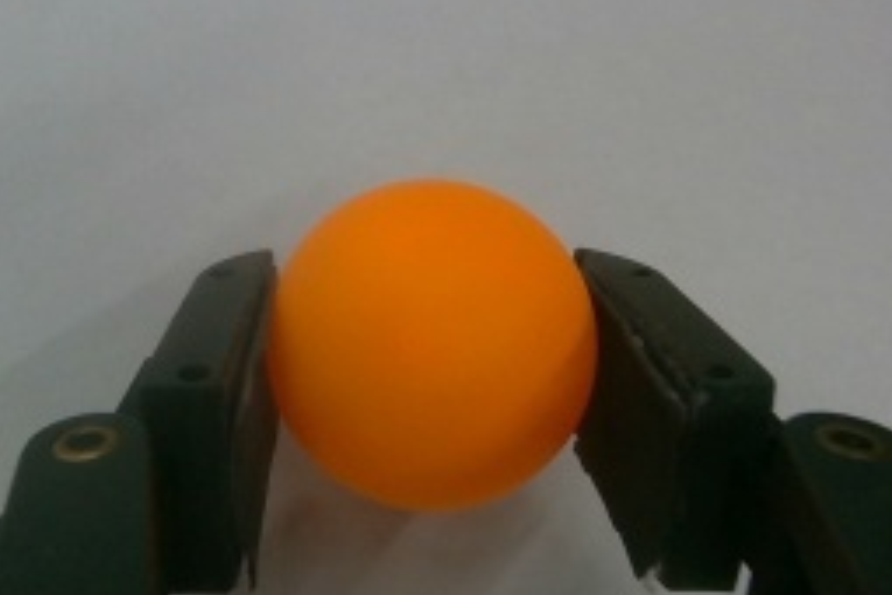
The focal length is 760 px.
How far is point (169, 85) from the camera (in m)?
0.150
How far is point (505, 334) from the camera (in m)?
0.078
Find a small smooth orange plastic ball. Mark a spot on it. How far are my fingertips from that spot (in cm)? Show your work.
Where the fingertips would meet: pixel (415, 316), depth: about 11.4 cm
Small smooth orange plastic ball: pixel (435, 323), depth: about 7.8 cm
Forward = object depth - fingertip depth = 7.8 - 11.4 = -3.6 cm
Right of the fingertips: about -0.1 cm
Down from the fingertips: about -0.2 cm
Straight-line distance = sqrt(forward^2 + right^2 + down^2) = sqrt((-3.6)^2 + (-0.1)^2 + (-0.2)^2) = 3.6 cm
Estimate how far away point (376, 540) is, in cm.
11.2
